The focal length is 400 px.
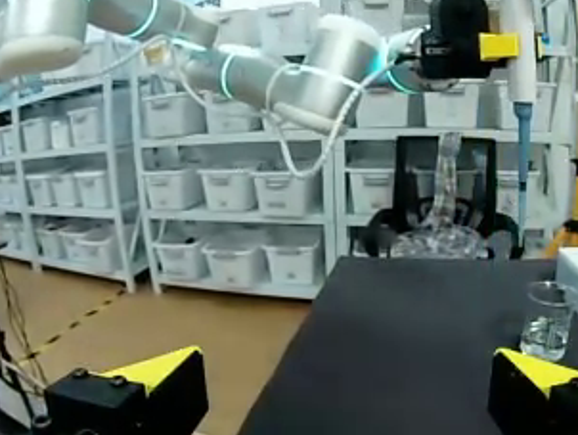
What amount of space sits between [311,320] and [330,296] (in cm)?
8.2

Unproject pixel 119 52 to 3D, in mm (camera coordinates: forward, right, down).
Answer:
(2321, -1136, -1048)

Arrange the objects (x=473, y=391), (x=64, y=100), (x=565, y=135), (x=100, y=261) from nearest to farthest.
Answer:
1. (x=473, y=391)
2. (x=565, y=135)
3. (x=100, y=261)
4. (x=64, y=100)

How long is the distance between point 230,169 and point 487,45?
1809 mm

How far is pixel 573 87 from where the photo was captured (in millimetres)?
1425

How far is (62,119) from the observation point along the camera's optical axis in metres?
2.48

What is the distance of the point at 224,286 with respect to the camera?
222.6cm

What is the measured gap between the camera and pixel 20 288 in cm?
257.9

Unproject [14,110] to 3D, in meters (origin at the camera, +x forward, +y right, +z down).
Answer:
(2.585, -2.217, -0.816)

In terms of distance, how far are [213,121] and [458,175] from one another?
4.123 feet

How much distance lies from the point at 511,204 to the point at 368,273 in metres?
1.32

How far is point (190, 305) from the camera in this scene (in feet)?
7.48

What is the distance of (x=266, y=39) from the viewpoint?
1.91 m

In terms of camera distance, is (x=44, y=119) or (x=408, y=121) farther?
(x=44, y=119)

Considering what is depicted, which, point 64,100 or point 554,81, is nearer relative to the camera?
point 554,81

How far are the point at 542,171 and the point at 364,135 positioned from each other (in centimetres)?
108.2

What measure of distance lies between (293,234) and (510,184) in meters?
1.19

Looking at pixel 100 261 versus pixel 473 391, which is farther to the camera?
pixel 100 261

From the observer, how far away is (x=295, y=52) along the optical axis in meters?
1.85

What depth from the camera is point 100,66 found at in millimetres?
2191

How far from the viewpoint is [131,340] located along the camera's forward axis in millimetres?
1935

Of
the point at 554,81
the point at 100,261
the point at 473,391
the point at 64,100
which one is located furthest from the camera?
the point at 64,100

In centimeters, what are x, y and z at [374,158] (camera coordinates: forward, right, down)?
(213.4, 45.6, -32.2)
